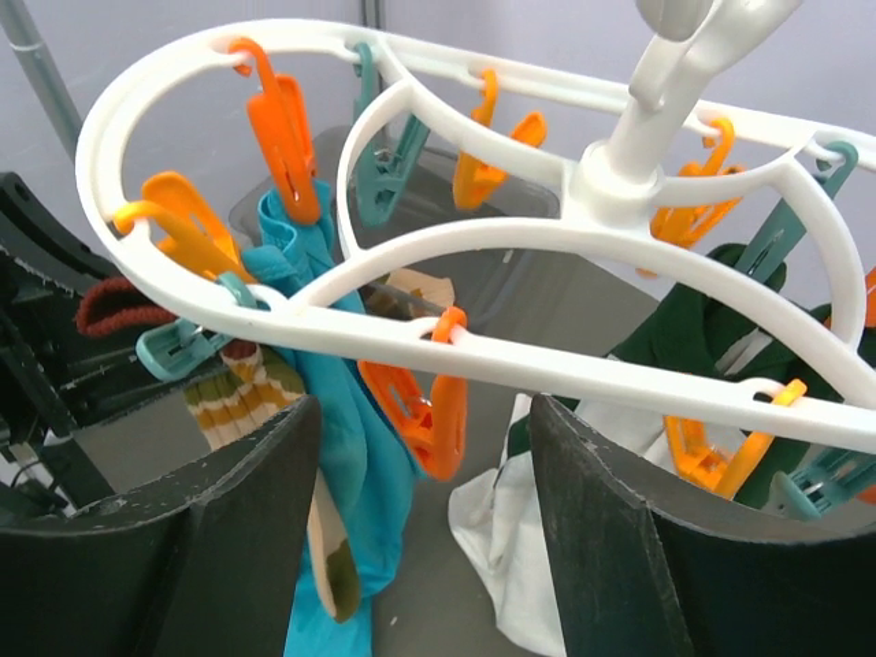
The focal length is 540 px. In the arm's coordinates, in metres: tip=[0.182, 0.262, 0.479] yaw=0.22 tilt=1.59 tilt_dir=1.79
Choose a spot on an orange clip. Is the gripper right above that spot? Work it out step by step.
Orange clip: pixel (278, 110)
Where the gripper would land: (424, 405)
Offset right in the picture ≈ -0.058 m
Offset up in the picture ≈ 0.111 m
Picture right, in the arm's axes = (cos(yaw), sin(yaw)) = (cos(0.22), sin(0.22)) = (0.976, 0.218)
Picture up, in the arm's axes = (-sin(yaw), cos(yaw)) = (-0.218, 0.976)
Move = offset right × picture right + offset up × picture up = -0.058 × (0.976, 0.218) + 0.111 × (-0.218, 0.976) = (-0.081, 0.096) m
Goal = tip + move = (0.182, 0.262) + (-0.081, 0.096) = (0.101, 0.358) m
Distance to move = √((-0.081)² + 0.096²) = 0.126 m
Lined up (within 0.02 m)? 0.126 ≥ 0.02, so no
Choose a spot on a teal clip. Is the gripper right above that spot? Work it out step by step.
Teal clip: pixel (783, 232)
Where the gripper would land: (424, 405)
Offset right in the picture ≈ 0.152 m
Offset up in the picture ≈ 0.099 m
Picture right, in the arm's axes = (cos(yaw), sin(yaw)) = (cos(0.22), sin(0.22)) = (0.976, 0.218)
Picture up, in the arm's axes = (-sin(yaw), cos(yaw)) = (-0.218, 0.976)
Move = offset right × picture right + offset up × picture up = 0.152 × (0.976, 0.218) + 0.099 × (-0.218, 0.976) = (0.127, 0.130) m
Goal = tip + move = (0.182, 0.262) + (0.127, 0.130) = (0.309, 0.392) m
Distance to move = √(0.127² + 0.130²) = 0.182 m
Lined up (within 0.02 m)? 0.182 ≥ 0.02, so no
